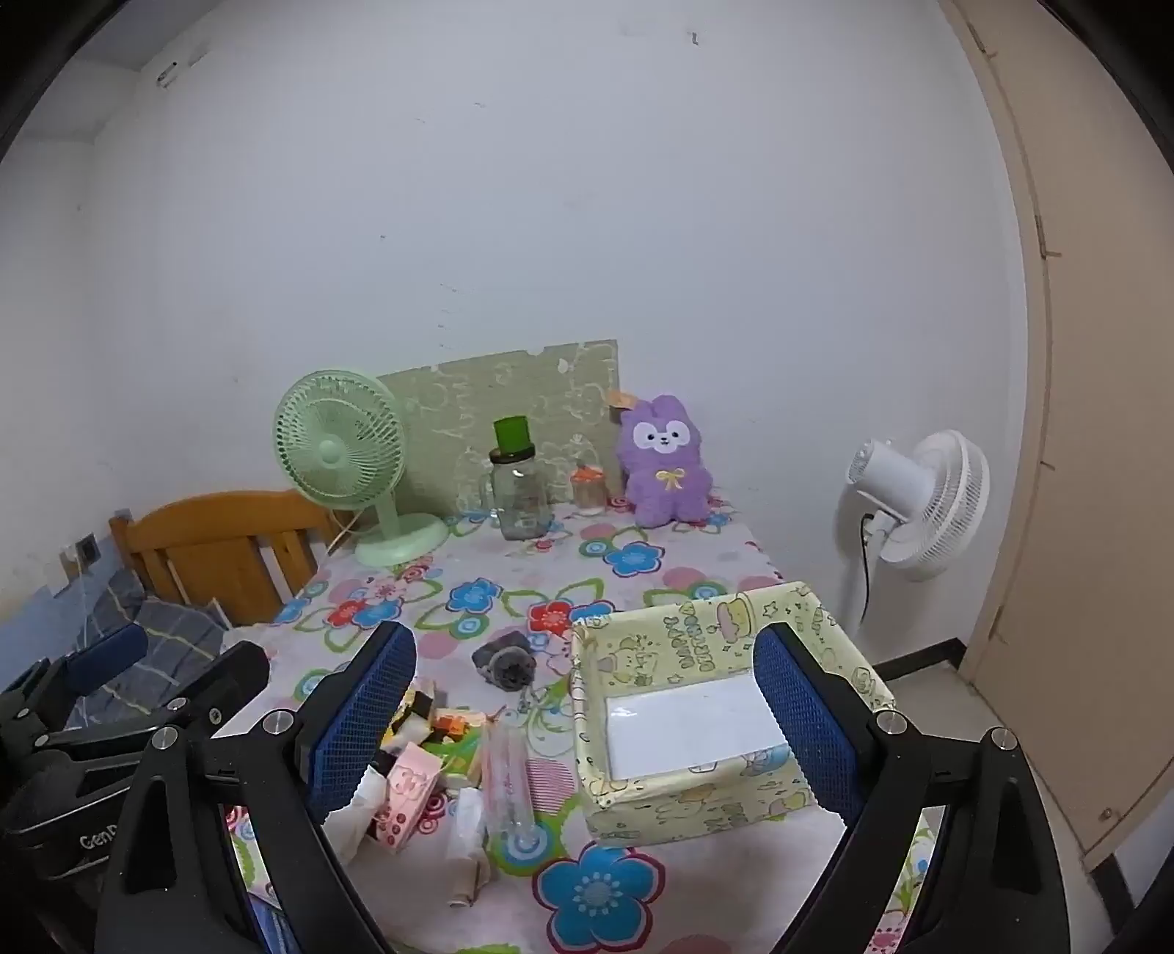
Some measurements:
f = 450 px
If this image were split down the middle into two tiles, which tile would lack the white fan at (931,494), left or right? Left
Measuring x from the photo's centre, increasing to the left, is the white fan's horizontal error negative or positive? Negative
